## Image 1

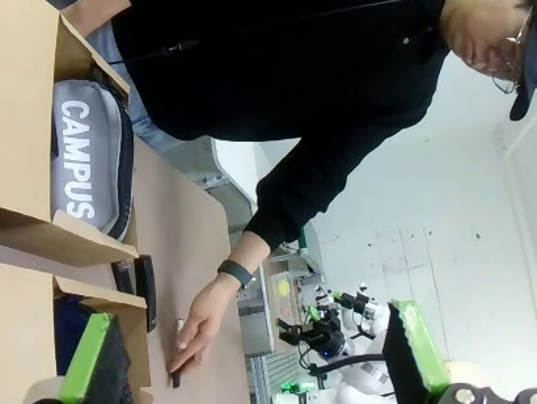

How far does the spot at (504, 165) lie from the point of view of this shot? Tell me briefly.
3.56 meters or so.

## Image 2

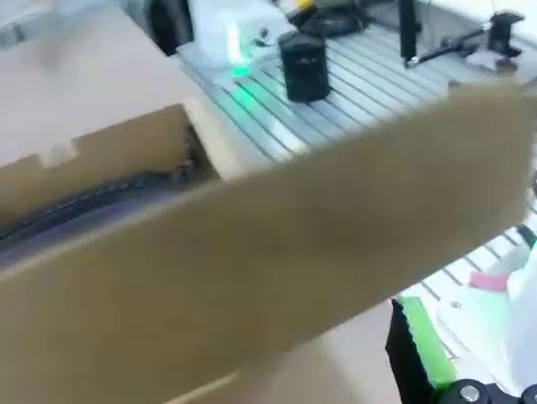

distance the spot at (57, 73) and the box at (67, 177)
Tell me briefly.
~0.42 meters

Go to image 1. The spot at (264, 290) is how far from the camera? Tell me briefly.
Approximately 2.03 meters.

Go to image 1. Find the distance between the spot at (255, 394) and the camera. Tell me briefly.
Roughly 1.97 meters.

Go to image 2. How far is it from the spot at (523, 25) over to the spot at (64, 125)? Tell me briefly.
About 0.72 meters.

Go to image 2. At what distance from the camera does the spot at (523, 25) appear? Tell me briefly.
I'd estimate 0.68 meters.

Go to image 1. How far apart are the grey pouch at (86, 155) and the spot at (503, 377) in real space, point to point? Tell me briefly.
It's about 3.43 meters.

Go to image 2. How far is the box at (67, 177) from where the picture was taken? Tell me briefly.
Roughly 0.35 meters from the viewpoint.

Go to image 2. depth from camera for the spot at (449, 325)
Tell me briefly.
About 0.41 meters from the camera.

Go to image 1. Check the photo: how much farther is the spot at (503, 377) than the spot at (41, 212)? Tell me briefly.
I'd say 2.63 meters.

